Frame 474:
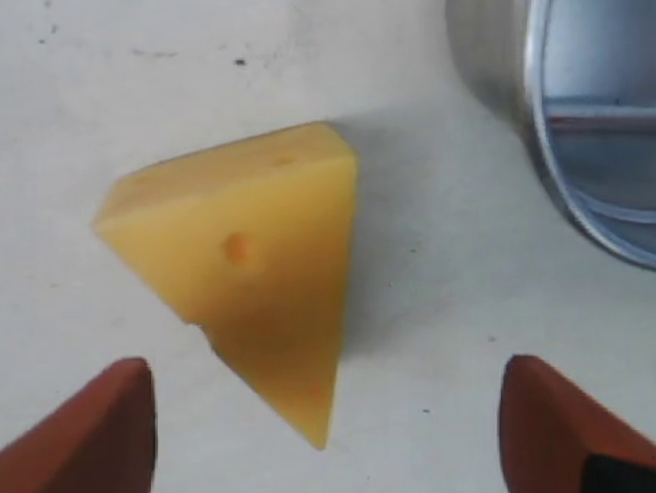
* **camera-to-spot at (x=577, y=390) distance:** 10 centimeters.
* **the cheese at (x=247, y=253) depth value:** 13 centimeters.
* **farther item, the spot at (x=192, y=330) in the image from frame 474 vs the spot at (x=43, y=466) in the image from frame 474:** The spot at (x=192, y=330) in the image from frame 474.
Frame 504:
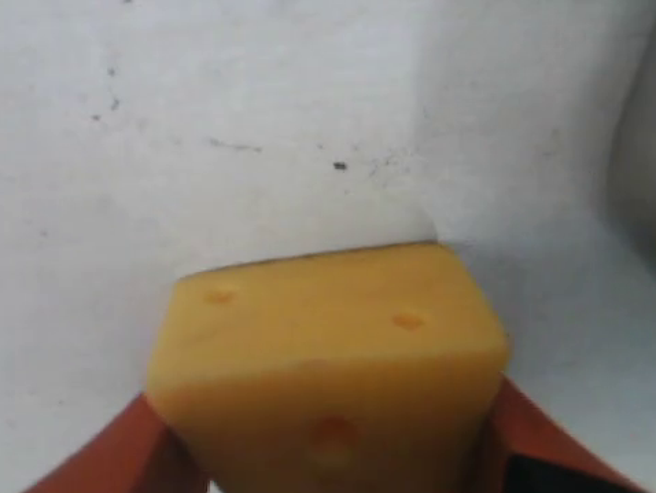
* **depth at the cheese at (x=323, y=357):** 9 centimeters.
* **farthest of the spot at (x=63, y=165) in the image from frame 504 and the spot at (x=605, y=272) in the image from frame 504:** The spot at (x=605, y=272) in the image from frame 504.
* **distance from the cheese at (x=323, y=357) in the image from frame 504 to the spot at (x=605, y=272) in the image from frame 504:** 7 centimeters.
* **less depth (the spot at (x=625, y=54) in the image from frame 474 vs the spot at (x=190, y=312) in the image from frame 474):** The spot at (x=190, y=312) in the image from frame 474.
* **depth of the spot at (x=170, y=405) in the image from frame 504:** 9 centimeters.
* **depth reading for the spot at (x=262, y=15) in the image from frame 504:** 10 centimeters.
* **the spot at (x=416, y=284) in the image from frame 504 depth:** 10 centimeters.
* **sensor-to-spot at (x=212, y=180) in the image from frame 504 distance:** 11 centimeters.
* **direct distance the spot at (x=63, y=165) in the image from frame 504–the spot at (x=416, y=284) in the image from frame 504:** 6 centimeters.
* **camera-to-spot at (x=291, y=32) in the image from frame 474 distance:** 14 centimeters.
